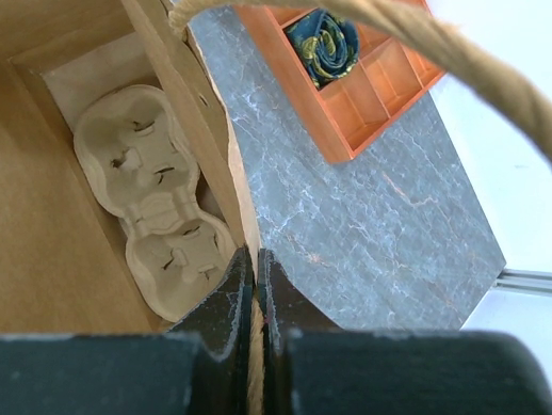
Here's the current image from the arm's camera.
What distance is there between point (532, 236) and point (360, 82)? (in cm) 40.8 cm
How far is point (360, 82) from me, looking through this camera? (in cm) 54.0 cm
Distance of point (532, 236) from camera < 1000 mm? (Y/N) Y
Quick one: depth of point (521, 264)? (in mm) 746 mm
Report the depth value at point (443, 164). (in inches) 26.5 in
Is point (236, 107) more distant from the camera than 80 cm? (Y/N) N
